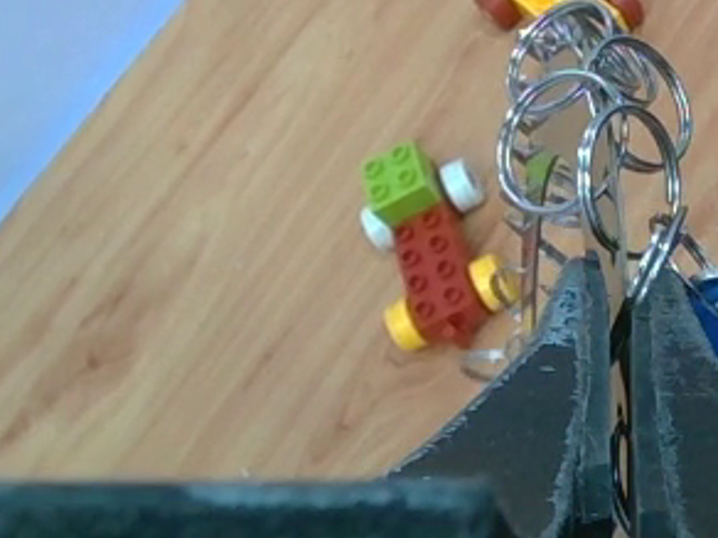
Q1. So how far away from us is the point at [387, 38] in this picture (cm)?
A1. 67 cm from the camera.

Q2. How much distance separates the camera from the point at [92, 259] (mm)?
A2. Depth: 713 mm.

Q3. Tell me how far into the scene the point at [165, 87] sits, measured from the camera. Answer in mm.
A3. 755 mm, roughly.

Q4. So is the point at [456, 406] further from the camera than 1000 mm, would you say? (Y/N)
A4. N

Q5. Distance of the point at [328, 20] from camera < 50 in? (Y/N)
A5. Y

